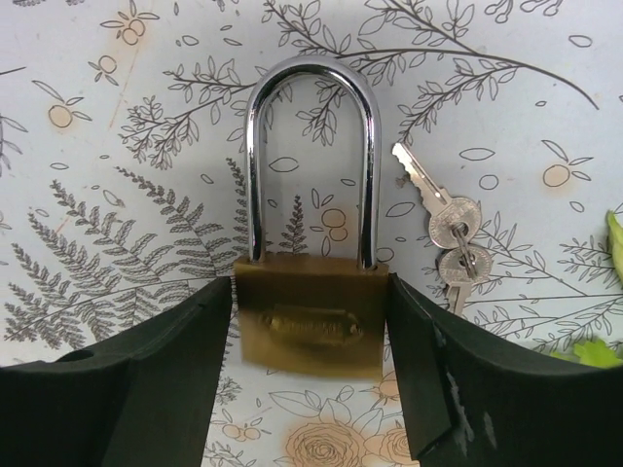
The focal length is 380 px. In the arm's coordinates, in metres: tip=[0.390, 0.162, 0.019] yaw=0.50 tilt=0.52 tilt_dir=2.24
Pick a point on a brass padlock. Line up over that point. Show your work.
Brass padlock: pixel (311, 326)
Going straight down, the gripper lands at: (308, 286)
Error right in the image ≈ 0.002 m
Error up in the image ≈ -0.010 m
Image right, in the arm's axes = (cos(yaw), sin(yaw)) = (cos(0.50), sin(0.50)) = (0.878, 0.479)
Image up, in the arm's axes = (-sin(yaw), cos(yaw)) = (-0.479, 0.878)
Move = error right × image right + error up × image up = 0.002 × (0.878, 0.479) + (-0.010) × (-0.479, 0.878) = (0.007, -0.008) m
New position = tip + move = (0.390, 0.162) + (0.007, -0.008) = (0.397, 0.154) m
Distance to move = √(0.007² + (-0.008)²) = 0.011 m
Lined up to begin with (within 0.02 m)? 0.011 < 0.02, so yes
